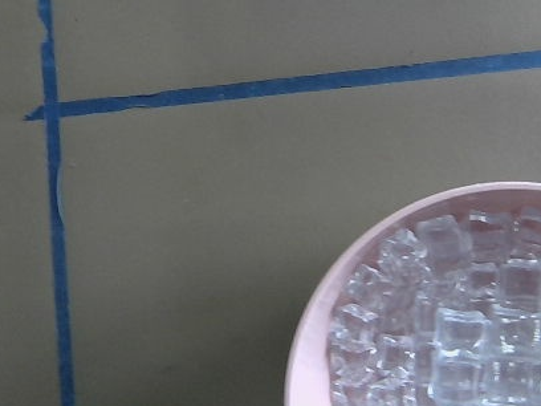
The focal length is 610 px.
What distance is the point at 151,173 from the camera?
0.40 metres

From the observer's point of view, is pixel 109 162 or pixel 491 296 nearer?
pixel 491 296

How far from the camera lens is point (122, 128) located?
15.80 inches

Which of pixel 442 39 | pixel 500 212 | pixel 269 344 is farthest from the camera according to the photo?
pixel 269 344

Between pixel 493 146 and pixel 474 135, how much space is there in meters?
0.01

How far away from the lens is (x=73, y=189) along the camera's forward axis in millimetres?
410

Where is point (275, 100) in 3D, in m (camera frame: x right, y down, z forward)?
(0.003, -0.064, 0.381)

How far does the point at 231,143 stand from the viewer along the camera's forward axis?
38.8cm

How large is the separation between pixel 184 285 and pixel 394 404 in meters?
0.15

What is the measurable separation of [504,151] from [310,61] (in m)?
0.13

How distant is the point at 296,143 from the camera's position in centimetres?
38.0

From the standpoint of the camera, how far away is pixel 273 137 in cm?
38.2

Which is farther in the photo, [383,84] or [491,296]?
[383,84]

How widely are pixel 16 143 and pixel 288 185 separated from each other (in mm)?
184

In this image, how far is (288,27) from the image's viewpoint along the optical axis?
376 mm

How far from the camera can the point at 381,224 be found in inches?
10.88

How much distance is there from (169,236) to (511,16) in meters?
0.25

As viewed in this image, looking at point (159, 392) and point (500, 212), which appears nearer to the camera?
point (500, 212)

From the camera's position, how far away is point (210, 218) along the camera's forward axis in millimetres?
393

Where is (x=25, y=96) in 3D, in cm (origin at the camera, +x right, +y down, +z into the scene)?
(-16.2, -7.1, 41.3)

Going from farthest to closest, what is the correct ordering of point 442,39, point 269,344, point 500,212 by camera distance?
point 269,344, point 442,39, point 500,212

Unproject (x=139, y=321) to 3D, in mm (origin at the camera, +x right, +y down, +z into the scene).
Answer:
(-83, 76, 406)

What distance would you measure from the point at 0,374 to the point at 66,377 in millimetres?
47
